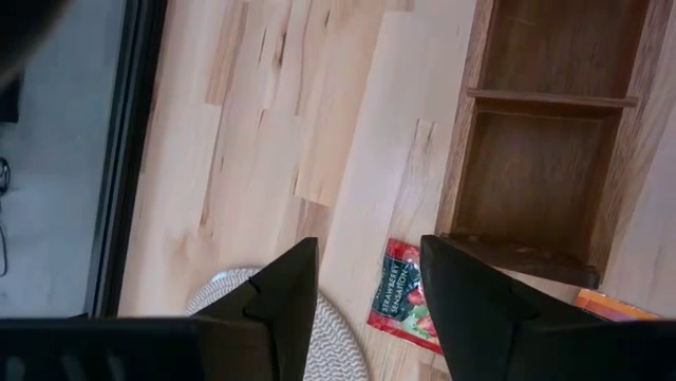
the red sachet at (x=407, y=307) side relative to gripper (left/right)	Right
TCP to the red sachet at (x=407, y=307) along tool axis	0.10 m
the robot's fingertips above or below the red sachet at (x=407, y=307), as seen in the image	Above
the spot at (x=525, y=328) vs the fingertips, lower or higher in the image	Lower
